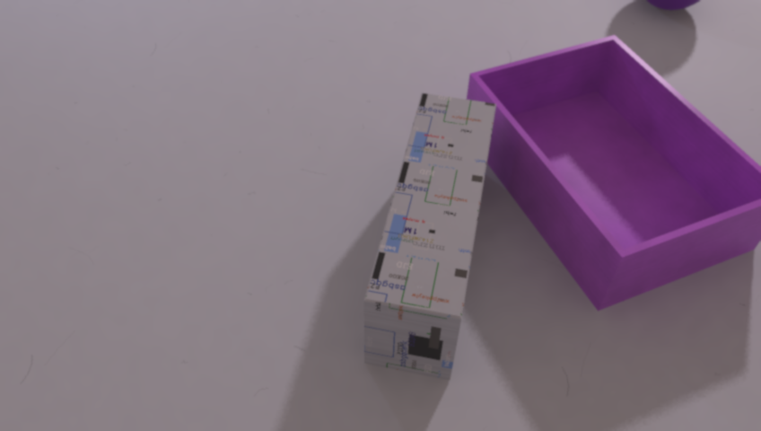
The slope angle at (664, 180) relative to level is 0°.
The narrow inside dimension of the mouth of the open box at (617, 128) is 10.5 cm.
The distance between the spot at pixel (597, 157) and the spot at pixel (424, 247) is 18.3 cm.
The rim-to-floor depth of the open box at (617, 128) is 4.5 cm.
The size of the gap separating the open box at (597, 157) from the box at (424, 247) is 0.6 cm.
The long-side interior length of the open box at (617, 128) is 15.5 cm.
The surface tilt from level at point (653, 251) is 90°.
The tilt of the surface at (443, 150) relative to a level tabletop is 0°.
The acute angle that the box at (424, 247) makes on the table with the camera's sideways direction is 78°.
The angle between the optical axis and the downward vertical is 41°.
